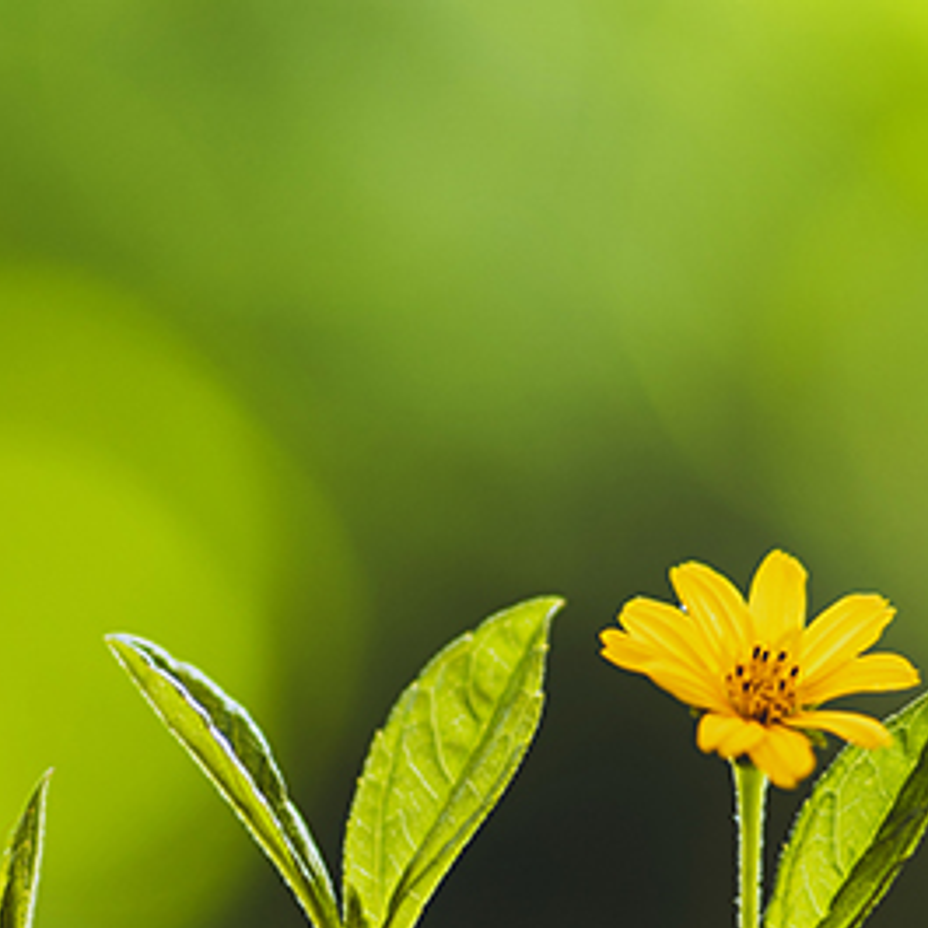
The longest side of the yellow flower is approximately 25 mm.
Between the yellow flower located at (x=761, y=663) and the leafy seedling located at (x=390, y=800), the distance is 32 mm.
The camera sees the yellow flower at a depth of 192 mm.
